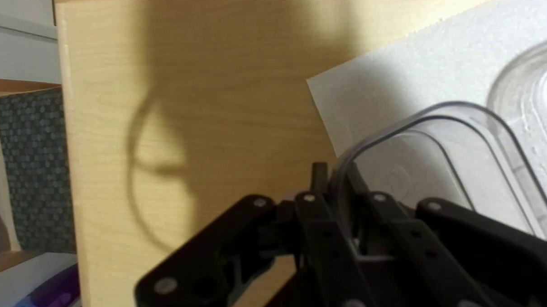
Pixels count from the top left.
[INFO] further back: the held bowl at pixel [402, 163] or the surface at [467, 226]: held bowl at pixel [402, 163]
